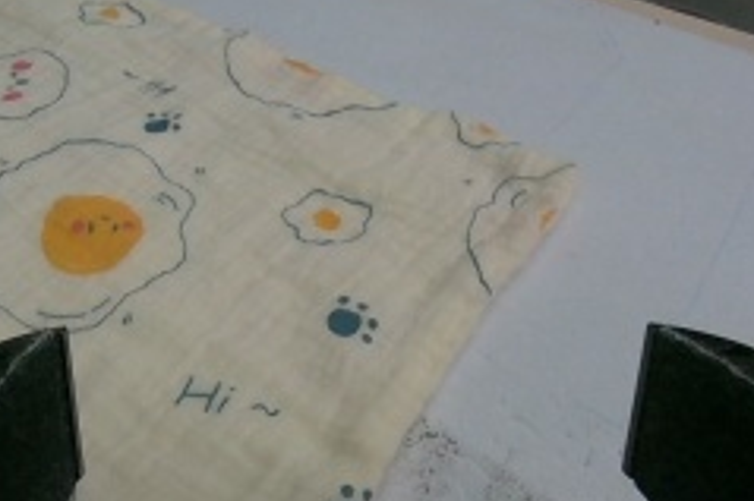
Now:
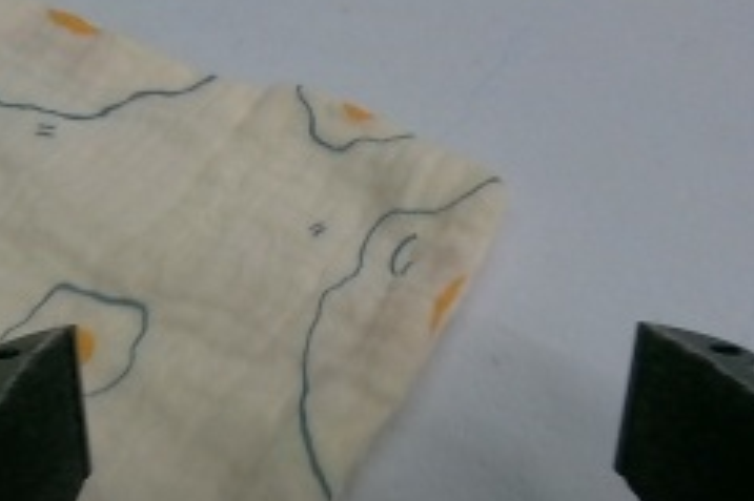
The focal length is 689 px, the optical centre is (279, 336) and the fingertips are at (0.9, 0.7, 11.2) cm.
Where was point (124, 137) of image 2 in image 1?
[344, 126]
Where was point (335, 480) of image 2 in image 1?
[493, 287]
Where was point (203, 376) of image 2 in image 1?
[409, 239]
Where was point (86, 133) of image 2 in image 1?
[320, 122]
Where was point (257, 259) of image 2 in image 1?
[435, 190]
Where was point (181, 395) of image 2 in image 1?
[397, 246]
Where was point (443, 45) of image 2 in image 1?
[535, 101]
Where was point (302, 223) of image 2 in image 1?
[458, 178]
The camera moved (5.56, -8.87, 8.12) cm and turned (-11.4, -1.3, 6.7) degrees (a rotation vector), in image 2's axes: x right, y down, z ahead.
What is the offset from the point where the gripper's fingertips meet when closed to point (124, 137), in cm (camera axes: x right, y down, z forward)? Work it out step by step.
Match in image 1: (344, 126)
Lens distortion: small
Corrected for the turn = (344, 126) rotated by (11.4, 1.3, -6.7) degrees = (331, -44)
Shift in x = 331 - 124 = 207 px
Pixels from centre = 331 - 279 = 52 px
Depth = (focal length · move right - pixels from centre · move ahead) / shift = (689 · 5.56 - 52 · 8.12) / 207 = (3830.84 - 422.24) / 207 = 3408.6 / 207 = 16.5 cm
Right of the camera = (x - centre x) · depth / focal length = (124 - 279) · 16.5 / 689 = -3.7 cm
Down from the camera = (y - centre y) · depth / focal length = (137 - 336) · 16.5 / 689 = -4.8 cm
From the fingertips = (right, down, depth) - fingertips = (-3.7, -4.8, 16.5) - (0.9, 0.7, 11.2) = (-4.6, -5.5, 5.3) cm
Between the fingers? no
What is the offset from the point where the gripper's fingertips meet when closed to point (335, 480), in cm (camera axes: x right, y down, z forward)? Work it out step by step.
Match in image 1: (493, 287)
Lens distortion: small
Corrected for the turn = (493, 287) rotated by (11.4, 1.3, -6.7) degrees = (503, 117)
Shift in y = 117 - 480 = -363 px
Pixels from centre = 117 - 336 = -219 px
Depth = (focal length · move down - pixels from centre · move ahead) / shift = (689 · (-8.87) - (-219) · 8.12) / (-363) = (-6111.43 - (-1778.28)) / (-363) = -4333.15 / (-363) = 11.9 cm
Right of the camera = (x - centre x) · depth / focal length = (335 - 279) · 11.9 / 689 = 1.0 cm
Down from the camera = (y - centre y) · depth / focal length = (480 - 336) · 11.9 / 689 = 2.5 cm
From the fingertips = (right, down, depth) - fingertips = (1.0, 2.5, 11.9) - (0.9, 0.7, 11.2) = (0.1, 1.8, 0.7) cm
Between the fingers? no
